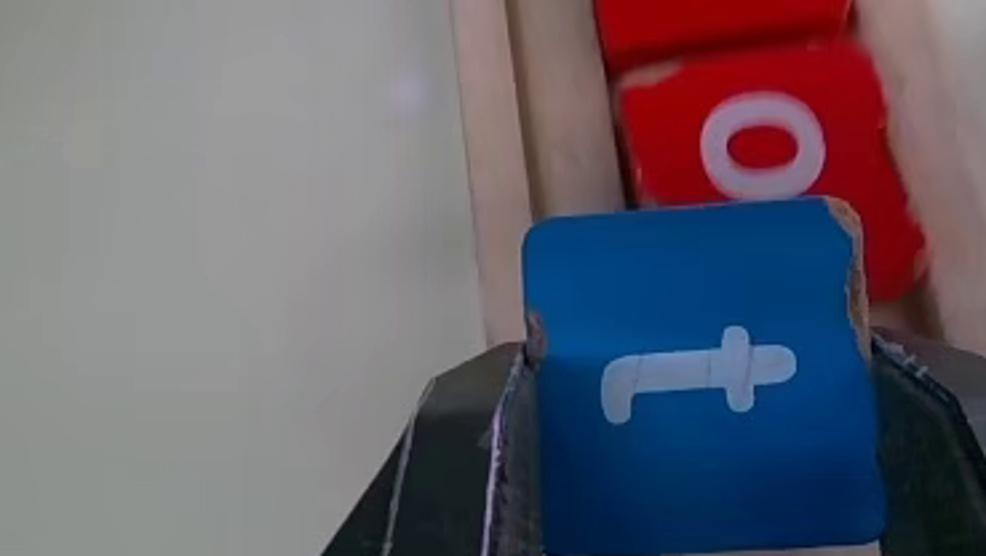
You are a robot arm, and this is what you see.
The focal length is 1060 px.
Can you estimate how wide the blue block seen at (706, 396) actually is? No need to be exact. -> I'd say 3 centimetres.
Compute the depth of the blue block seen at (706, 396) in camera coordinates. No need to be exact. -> It's roughly 9 centimetres from the lens.
